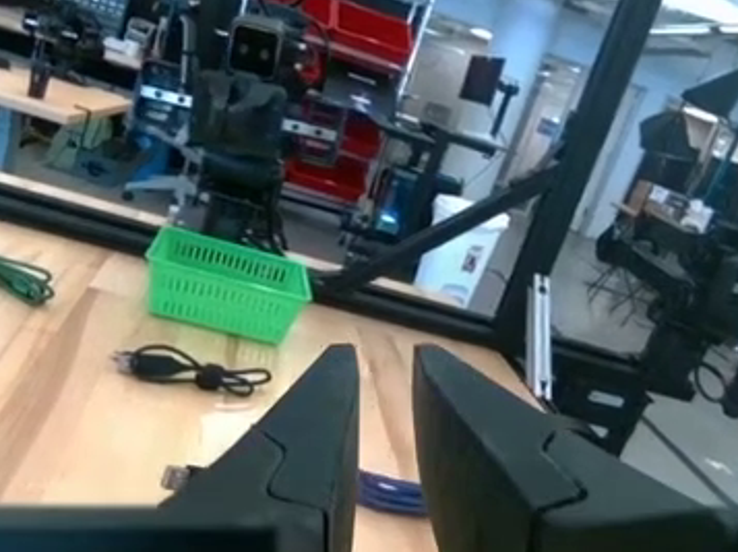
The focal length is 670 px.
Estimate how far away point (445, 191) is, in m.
3.967
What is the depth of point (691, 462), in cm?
294.2
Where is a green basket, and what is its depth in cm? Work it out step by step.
Location: (228, 288)
Edges: (150, 267), (302, 305)
Size in pixels = √((302 - 150)² + (305 - 267)²) = 157 px
True size ≈ 13.6 cm
Distance = focal length × true size / size in pixels = 670 × 13.6 / 157 = 58.0 cm
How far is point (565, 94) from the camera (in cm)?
483.2
